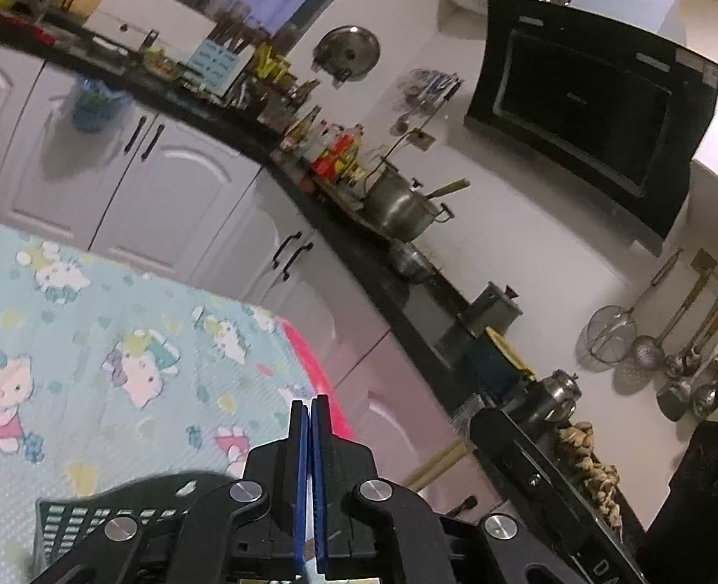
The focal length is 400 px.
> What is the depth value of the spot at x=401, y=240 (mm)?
~1220 millimetres.
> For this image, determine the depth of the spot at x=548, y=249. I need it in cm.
~114.9 centimetres.
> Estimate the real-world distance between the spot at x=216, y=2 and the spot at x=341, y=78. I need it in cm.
~69.7 centimetres.
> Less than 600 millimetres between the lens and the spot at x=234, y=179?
No.
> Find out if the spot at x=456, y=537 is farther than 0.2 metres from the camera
No.
